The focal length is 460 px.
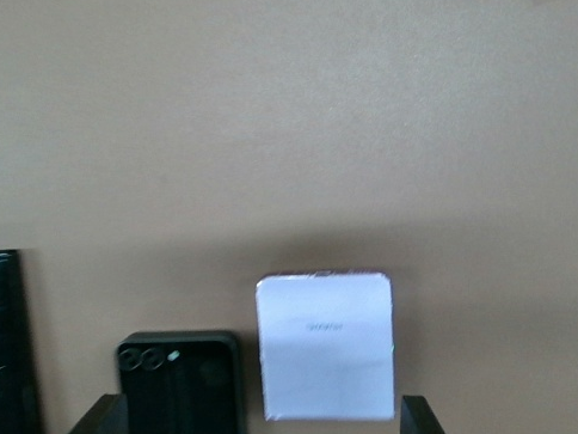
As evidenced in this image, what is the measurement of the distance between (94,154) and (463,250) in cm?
21.7

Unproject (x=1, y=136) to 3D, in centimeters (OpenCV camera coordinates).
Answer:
(-16.7, -4.7, 27.1)

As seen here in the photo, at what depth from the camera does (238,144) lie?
261 mm

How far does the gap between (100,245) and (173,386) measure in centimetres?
9.4

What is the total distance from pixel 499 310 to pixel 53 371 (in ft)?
0.896

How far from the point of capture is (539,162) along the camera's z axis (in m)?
0.250

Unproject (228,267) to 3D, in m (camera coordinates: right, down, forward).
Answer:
(-0.035, 0.029, 0.270)

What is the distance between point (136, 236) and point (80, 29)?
0.391 feet

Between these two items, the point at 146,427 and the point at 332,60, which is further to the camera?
the point at 146,427

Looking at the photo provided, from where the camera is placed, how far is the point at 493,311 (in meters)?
0.261

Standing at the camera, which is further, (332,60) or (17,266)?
(17,266)

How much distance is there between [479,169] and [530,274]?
67mm

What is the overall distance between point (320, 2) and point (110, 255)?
0.185m

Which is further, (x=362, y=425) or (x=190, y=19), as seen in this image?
(x=362, y=425)

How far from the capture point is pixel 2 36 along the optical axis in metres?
0.264

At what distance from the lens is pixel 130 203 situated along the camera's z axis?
270 millimetres

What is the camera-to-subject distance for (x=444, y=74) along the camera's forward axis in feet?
0.815

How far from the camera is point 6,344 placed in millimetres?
275

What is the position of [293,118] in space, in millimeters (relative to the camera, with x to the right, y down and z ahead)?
(2, -54, 257)

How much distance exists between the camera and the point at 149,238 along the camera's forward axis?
0.891 feet

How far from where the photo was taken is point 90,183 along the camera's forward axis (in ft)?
0.886
